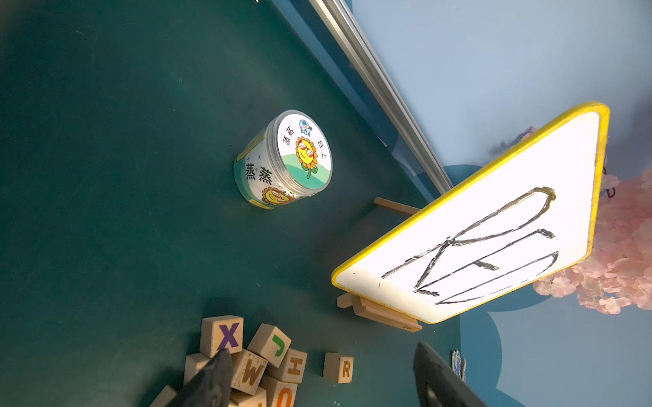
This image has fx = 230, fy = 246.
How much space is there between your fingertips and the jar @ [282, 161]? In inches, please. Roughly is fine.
6 in in a straight line.
